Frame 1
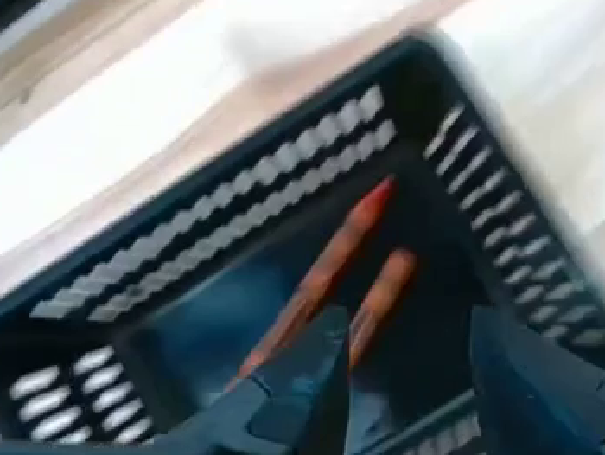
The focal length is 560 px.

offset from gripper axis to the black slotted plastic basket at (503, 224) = 29 mm to the right / 4 mm up.
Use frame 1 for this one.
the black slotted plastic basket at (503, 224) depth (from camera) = 160 mm.
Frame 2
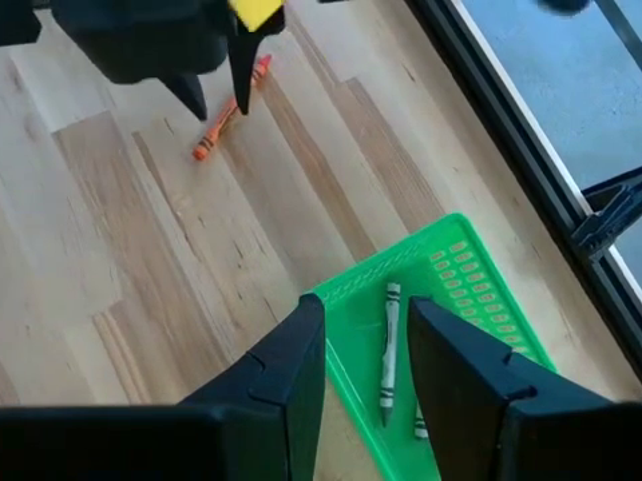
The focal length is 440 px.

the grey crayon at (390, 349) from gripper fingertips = 184 mm.
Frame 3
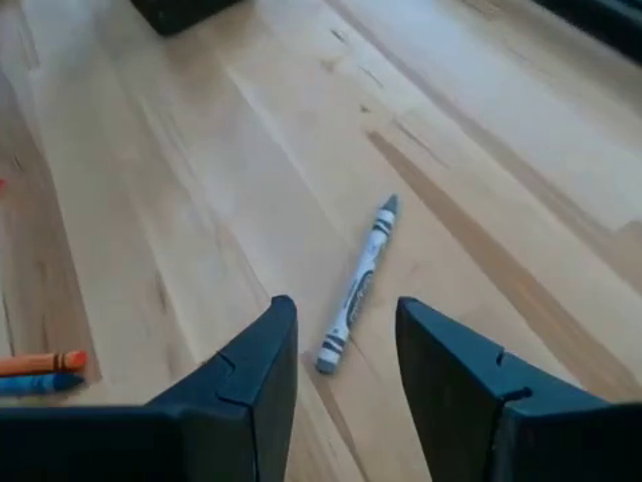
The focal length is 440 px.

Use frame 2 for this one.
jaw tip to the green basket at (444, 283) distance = 198 mm.
